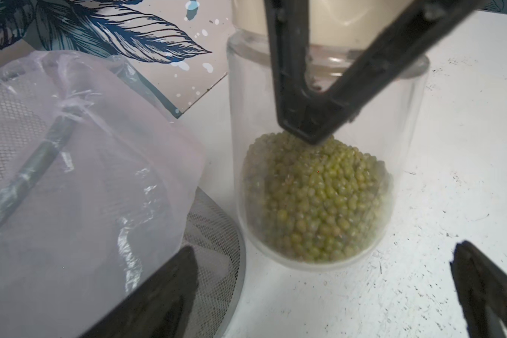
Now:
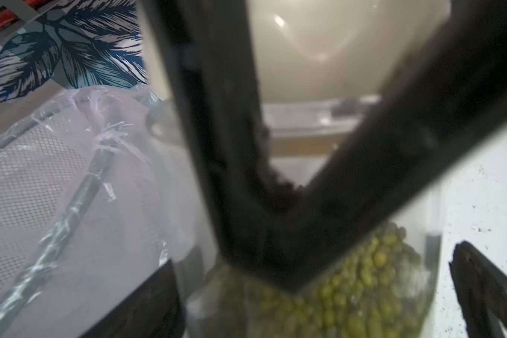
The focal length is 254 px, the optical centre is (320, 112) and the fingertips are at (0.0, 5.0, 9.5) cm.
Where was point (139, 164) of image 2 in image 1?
[104, 136]
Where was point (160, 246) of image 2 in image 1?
[120, 224]
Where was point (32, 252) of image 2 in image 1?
out of view
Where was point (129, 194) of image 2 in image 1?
[90, 166]
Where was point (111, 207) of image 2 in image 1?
[67, 178]
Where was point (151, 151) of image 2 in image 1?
[120, 124]
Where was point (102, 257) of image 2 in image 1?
[53, 229]
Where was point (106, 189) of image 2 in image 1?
[64, 159]
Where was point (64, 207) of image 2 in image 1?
[13, 173]
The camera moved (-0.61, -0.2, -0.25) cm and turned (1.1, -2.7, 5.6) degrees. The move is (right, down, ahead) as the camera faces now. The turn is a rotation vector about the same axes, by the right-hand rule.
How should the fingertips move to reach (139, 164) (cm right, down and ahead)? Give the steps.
Match in image 1: (104, 136)
Lens distortion: small
Without the rotation = (104, 136) rotated by (-1.1, 2.7, -5.6) degrees = (127, 160)
Shift in x = 127 - 139 = -12 px
Pixels from centre = 127 - 320 = -193 px
Depth = (focal length · move right - pixels from centre · move ahead) / shift = (254 · (-0.61) - (-193) · (-0.25)) / (-12) = (-154.94 - 48.25) / (-12) = -203.19 / (-12) = 16.9 cm
Right of the camera ≈ -12.1 cm
Down from the camera ≈ 3.3 cm
Offset = (right, down, depth) - fingertips = (-12.1, 3.3, 16.9) - (0.0, 5.0, 9.5) = (-12.1, -1.7, 7.4) cm
Between the fingers? no
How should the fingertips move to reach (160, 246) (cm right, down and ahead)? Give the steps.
Match in image 1: (120, 224)
Lens distortion: small
Without the rotation = (120, 224) rotated by (-1.1, 2.7, -5.6) degrees = (149, 244)
Shift in x = 149 - 160 = -11 px
Pixels from centre = 149 - 320 = -171 px
Depth = (focal length · move right - pixels from centre · move ahead) / shift = (254 · (-0.61) - (-171) · (-0.25)) / (-11) = (-154.94 - 42.75) / (-11) = -197.69 / (-11) = 18.0 cm
Right of the camera ≈ -11.4 cm
Down from the camera ≈ 8.9 cm
Offset = (right, down, depth) - fingertips = (-11.4, 8.9, 18.0) - (0.0, 5.0, 9.5) = (-11.4, 3.9, 8.5) cm
Between the fingers? no
